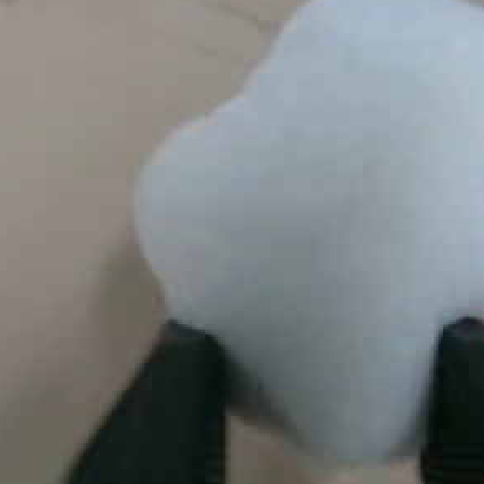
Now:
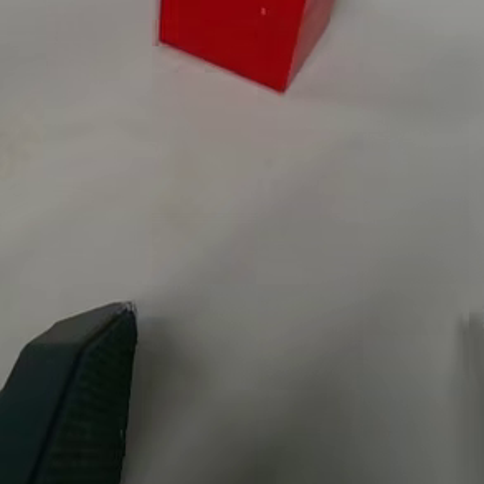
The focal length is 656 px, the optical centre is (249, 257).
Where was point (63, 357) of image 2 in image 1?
on the gripper
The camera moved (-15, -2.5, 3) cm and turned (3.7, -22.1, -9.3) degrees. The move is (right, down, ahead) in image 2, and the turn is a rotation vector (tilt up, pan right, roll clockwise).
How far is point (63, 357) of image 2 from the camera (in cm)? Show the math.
In image 1: it moves with the camera, so can't triangulate
Depth by eye ≈ 7.5 cm
